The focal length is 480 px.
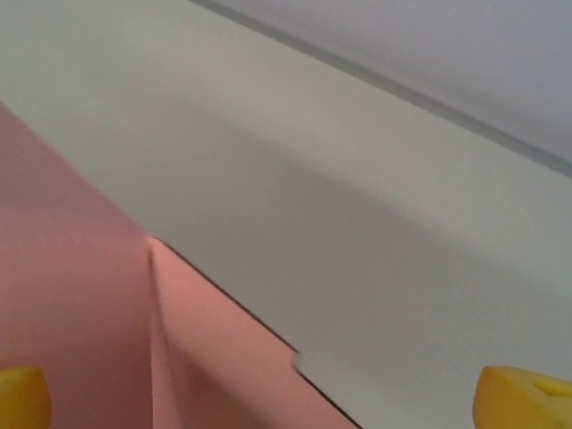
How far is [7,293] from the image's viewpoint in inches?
3.80

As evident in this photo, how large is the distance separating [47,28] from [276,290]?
453mm

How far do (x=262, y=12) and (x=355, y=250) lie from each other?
1.168ft

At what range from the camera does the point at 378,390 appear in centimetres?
35.7

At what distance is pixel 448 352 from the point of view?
1.236 ft

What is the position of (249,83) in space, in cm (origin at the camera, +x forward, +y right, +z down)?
(53.6, -4.3, -15.0)

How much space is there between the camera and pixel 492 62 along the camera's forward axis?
0.494 metres

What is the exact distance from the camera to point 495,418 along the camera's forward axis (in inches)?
3.53

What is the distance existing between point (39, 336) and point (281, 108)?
441mm

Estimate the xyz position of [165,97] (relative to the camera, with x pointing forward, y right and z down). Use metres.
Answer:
(0.517, -0.134, -0.130)

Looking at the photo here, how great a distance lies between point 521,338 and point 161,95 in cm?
42.1

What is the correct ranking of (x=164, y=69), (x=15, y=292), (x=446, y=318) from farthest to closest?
1. (x=164, y=69)
2. (x=446, y=318)
3. (x=15, y=292)

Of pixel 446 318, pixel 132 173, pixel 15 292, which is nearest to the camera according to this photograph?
pixel 15 292

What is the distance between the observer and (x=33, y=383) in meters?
0.086

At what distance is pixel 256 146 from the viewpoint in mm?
484

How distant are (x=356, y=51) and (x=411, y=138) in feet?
0.469

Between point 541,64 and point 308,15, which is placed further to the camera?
point 308,15

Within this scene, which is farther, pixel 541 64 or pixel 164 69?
pixel 164 69

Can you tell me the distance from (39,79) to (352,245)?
0.398 metres

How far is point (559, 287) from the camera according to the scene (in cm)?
41.5

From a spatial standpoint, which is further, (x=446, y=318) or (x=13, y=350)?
(x=446, y=318)

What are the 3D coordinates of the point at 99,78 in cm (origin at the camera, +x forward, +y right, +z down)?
(52.8, -21.4, -15.6)

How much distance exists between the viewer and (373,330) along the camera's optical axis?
0.383 metres
